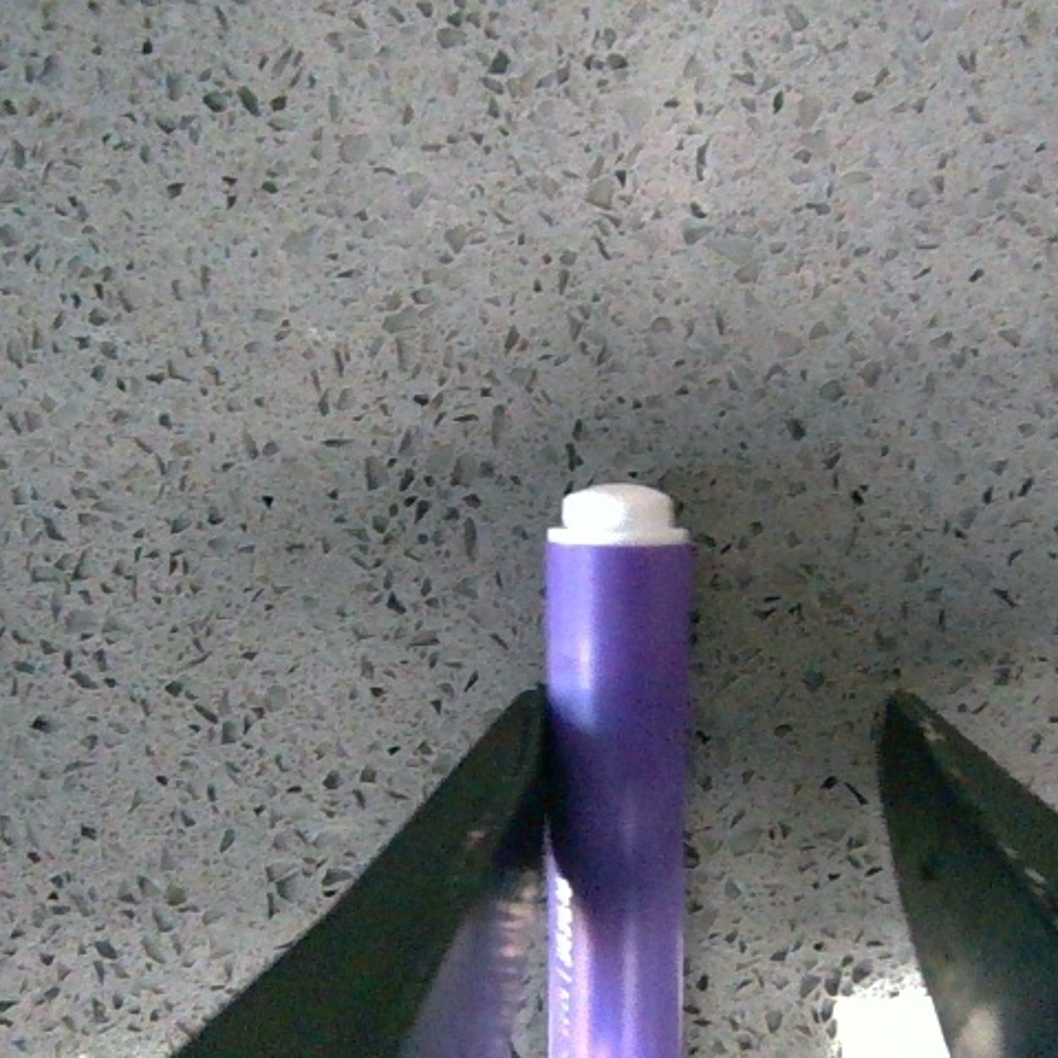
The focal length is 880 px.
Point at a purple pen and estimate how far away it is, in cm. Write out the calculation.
Pixel: (618, 552)
Edge pixels: (554, 771), (686, 771)
Size in pixels = 686 - 554 = 132 px
True size ≈ 1.4 cm
Depth = focal length · true size / size in pixels = 880 · 1.4 / 132 = 9.3 cm
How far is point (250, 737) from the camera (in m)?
0.105
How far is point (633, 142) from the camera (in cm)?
10.1
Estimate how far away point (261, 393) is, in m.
0.103
